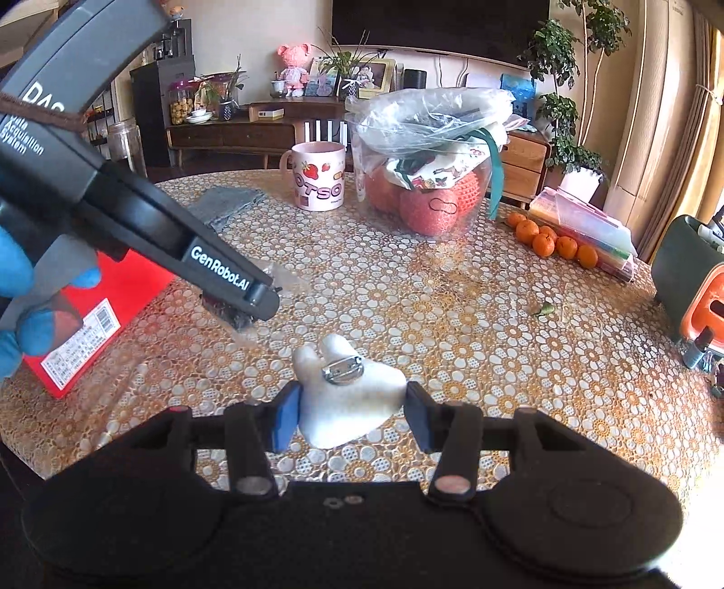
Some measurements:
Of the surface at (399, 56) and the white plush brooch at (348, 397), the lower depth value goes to the white plush brooch at (348, 397).
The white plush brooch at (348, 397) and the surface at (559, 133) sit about 71 inches from each other.
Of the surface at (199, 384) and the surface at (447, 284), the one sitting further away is the surface at (447, 284).
